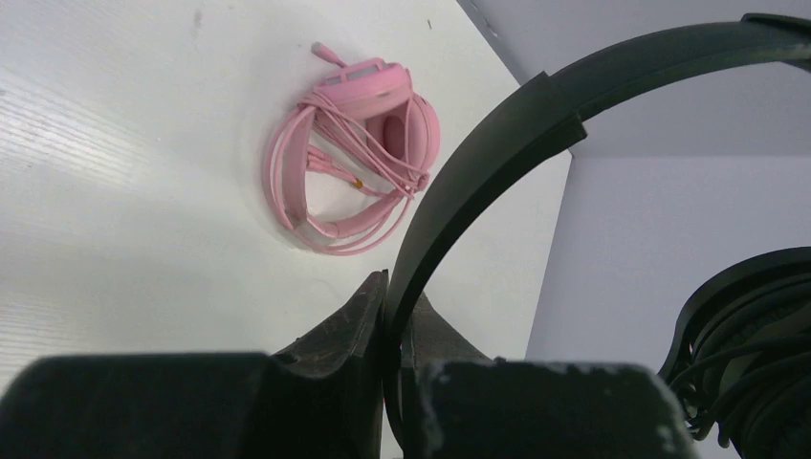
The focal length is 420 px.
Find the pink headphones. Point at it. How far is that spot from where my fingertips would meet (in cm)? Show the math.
Where the fingertips would meet: pixel (398, 280), depth ≈ 14.9 cm
Pink headphones: pixel (364, 93), depth ≈ 39.5 cm
Ahead = object depth - fingertip depth = 39.5 - 14.9 = 24.6 cm
Right of the fingertips ≈ -4.0 cm
Down from the fingertips ≈ -15.1 cm
Distance = √(ahead² + right² + down²) = √(24.6² + (-4.0)² + (-15.1)²) = 29.1 cm
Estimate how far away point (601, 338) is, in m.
0.890
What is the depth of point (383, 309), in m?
0.108
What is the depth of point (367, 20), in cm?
50.1
